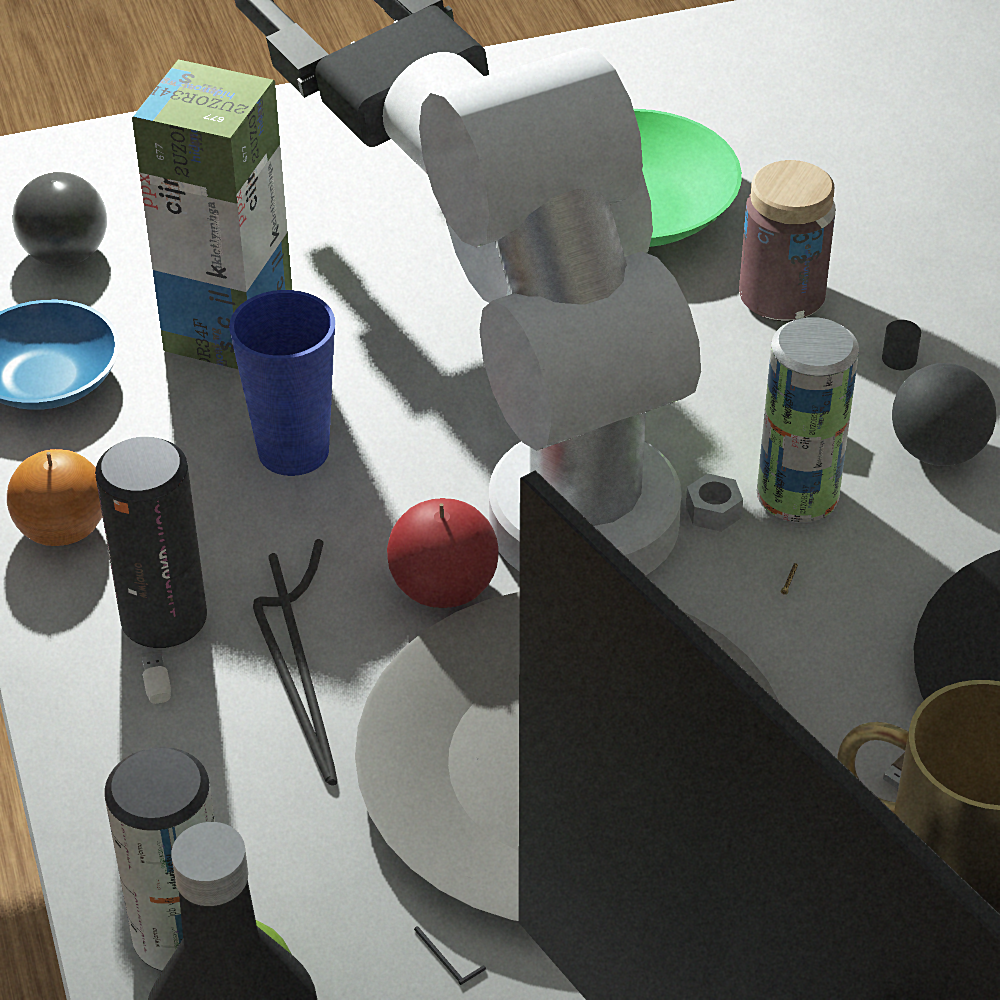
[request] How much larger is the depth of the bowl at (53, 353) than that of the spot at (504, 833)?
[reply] The gap is 0.29 m.
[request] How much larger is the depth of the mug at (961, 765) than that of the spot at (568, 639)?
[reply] The gap is 0.32 m.
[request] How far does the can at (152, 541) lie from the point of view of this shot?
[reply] Around 1.39 m.
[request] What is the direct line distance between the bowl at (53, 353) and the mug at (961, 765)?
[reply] My estimate is 0.69 m.
